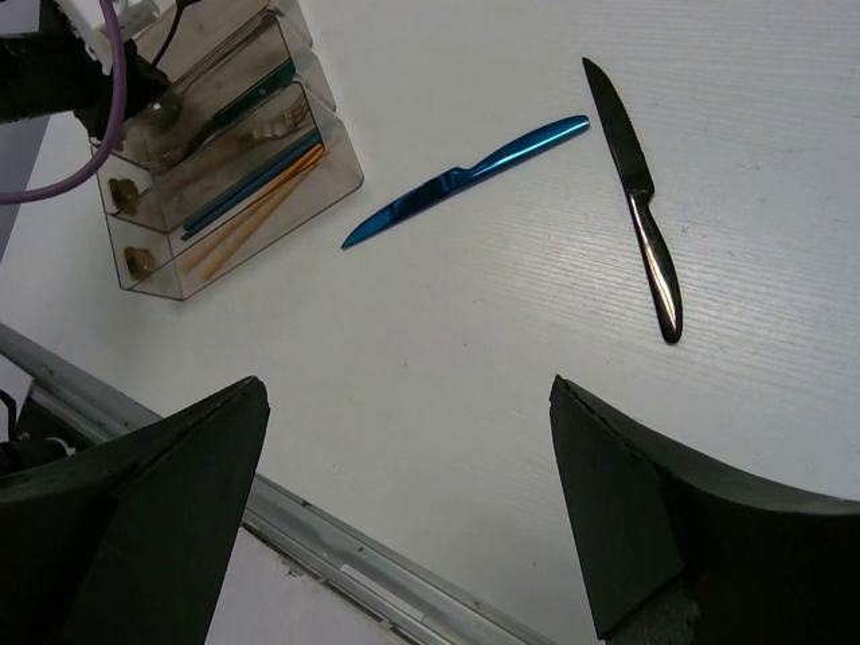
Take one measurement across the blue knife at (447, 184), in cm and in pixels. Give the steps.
Actual size ≈ 20.3 cm
Endpoints: (350, 232), (584, 117)
Size in pixels = √((584 − 350)² + (232 − 117)²) = 261 px
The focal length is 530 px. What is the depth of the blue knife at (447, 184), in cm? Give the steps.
Depth = focal length × actual size ÷ size in pixels = 530 × 20.3 ÷ 261 = 41.2 cm
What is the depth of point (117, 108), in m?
0.396
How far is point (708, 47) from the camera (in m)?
0.352
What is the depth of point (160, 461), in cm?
8.9
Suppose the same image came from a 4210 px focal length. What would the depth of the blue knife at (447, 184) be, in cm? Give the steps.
Depth = focal length × actual size ÷ size in pixels = 4210 × 20.3 ÷ 261 = 327.4 cm
